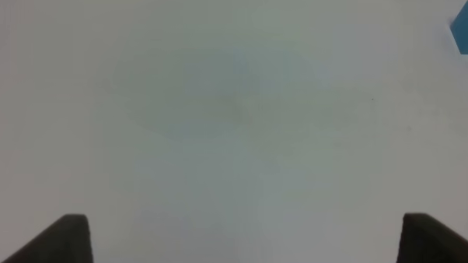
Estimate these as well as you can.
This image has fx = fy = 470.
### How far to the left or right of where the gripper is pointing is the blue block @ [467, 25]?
right: 8.9 inches

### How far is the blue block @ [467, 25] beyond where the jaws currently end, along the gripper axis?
approx. 14.4 inches

